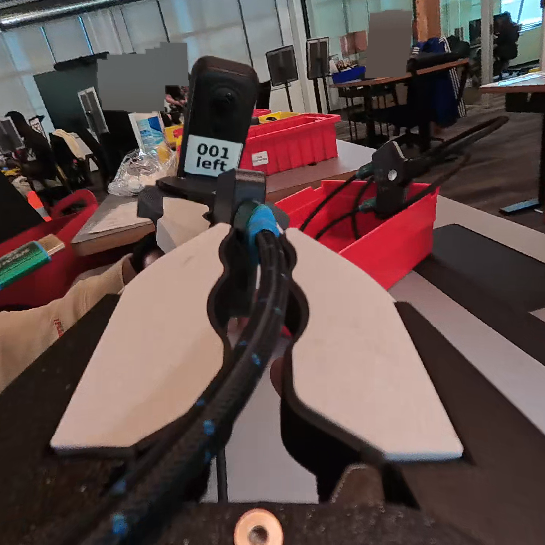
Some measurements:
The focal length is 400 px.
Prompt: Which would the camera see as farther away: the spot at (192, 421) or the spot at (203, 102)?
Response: spot at (203, 102)

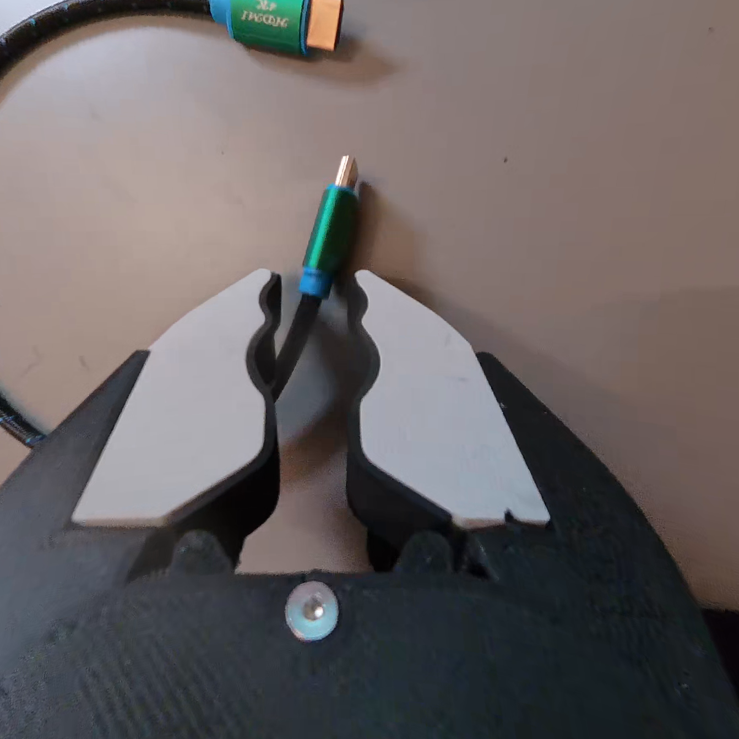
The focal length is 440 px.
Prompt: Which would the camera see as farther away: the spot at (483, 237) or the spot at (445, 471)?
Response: spot at (483, 237)

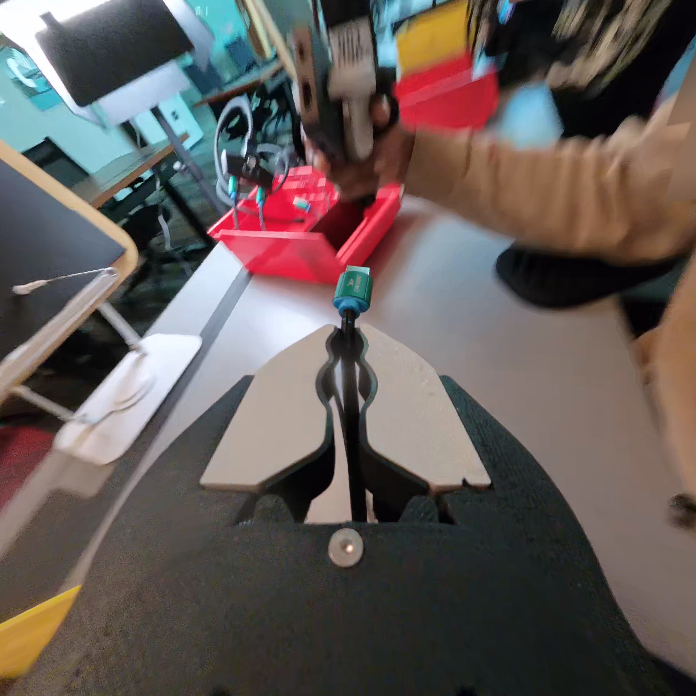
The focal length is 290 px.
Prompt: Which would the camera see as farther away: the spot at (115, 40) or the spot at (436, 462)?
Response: spot at (115, 40)

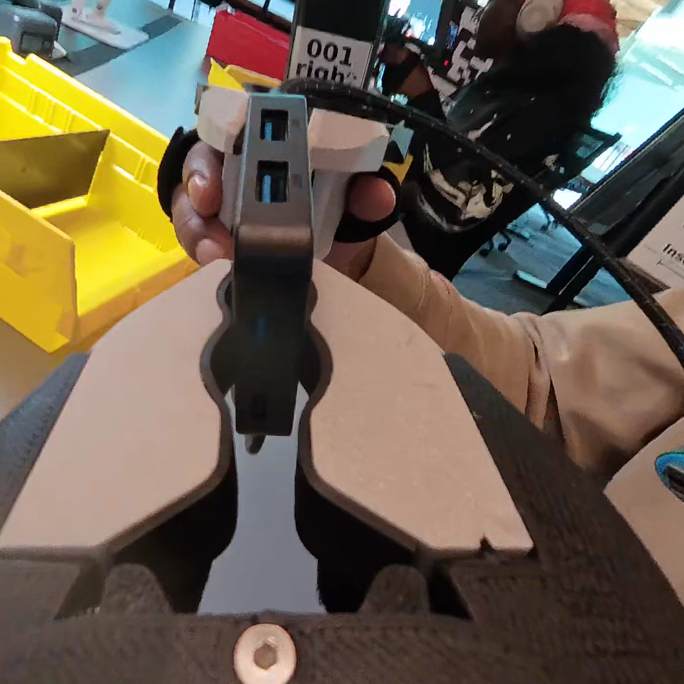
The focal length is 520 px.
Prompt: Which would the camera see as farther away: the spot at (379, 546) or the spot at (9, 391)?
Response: spot at (9, 391)

